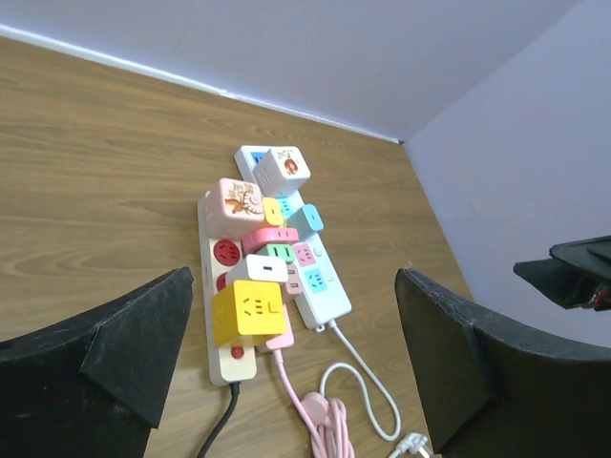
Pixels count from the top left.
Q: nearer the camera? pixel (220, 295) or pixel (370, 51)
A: pixel (220, 295)
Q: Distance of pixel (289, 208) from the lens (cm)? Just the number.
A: 58.0
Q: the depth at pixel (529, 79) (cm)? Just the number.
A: 80.7
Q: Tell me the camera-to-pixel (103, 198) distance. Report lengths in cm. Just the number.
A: 43.9
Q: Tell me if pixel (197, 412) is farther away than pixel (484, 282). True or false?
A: False.
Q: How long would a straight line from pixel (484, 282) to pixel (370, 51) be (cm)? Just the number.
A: 57.4
